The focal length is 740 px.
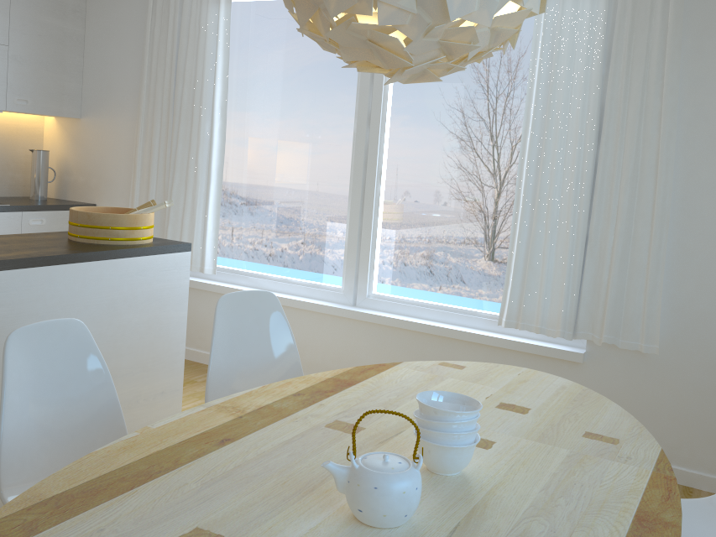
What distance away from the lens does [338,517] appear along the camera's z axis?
4.77 ft

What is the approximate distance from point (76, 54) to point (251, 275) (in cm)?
208

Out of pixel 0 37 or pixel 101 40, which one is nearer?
pixel 0 37

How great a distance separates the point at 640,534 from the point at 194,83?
3.98 meters

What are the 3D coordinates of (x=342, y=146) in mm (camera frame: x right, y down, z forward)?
(-90, -730, 4404)

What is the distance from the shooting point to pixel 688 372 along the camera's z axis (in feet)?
11.5

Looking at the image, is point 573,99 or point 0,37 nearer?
point 573,99

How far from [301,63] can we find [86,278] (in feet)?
6.83

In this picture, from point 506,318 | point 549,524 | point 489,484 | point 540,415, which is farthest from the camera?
point 506,318

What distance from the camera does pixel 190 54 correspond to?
4683 mm

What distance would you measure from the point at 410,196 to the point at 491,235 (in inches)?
20.8

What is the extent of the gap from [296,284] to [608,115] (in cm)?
212

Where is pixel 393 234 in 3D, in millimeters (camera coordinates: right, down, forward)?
(204, -198, 4296)

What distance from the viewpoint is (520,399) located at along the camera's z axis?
2.27 metres

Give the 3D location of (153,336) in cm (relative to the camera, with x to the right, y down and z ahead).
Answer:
(-94, 31, 344)

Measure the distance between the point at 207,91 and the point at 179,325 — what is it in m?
1.76

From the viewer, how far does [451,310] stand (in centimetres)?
415

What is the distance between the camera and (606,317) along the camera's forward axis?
11.6ft

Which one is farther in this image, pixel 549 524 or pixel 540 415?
pixel 540 415

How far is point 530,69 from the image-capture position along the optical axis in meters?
3.71

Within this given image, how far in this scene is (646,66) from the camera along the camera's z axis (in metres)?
3.41

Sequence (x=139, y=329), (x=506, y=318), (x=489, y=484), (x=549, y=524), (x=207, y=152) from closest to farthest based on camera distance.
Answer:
(x=549, y=524)
(x=489, y=484)
(x=139, y=329)
(x=506, y=318)
(x=207, y=152)

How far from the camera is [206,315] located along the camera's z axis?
491cm
